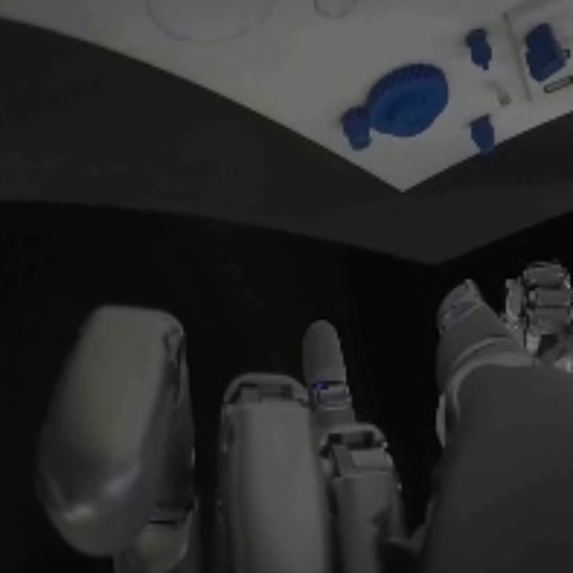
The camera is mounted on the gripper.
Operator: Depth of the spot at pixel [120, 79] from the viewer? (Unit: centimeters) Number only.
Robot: 22.0
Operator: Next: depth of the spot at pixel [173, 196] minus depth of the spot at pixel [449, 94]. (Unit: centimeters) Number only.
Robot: 6.4
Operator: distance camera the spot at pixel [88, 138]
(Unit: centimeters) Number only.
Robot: 25.1
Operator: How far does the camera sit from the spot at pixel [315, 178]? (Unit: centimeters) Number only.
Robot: 38.1
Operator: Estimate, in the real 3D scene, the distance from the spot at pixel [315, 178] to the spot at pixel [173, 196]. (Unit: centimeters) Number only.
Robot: 13.2
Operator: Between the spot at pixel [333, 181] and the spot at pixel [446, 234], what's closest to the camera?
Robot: spot at pixel [333, 181]
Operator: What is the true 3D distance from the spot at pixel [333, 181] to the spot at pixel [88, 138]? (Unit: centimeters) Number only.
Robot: 22.6
